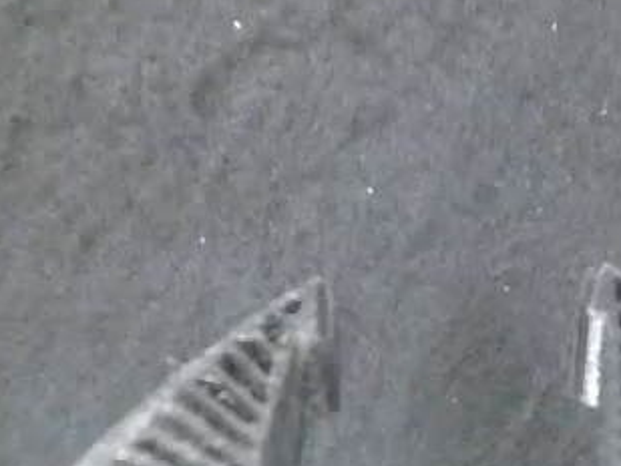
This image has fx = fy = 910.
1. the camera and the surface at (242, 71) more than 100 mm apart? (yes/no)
Yes.
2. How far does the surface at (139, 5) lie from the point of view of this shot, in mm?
174
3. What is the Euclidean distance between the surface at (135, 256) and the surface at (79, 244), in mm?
10
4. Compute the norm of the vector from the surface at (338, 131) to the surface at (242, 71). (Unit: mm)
21
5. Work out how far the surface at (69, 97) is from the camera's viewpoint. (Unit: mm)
171
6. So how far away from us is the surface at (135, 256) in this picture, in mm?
164
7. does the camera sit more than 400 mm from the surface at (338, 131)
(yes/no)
No.
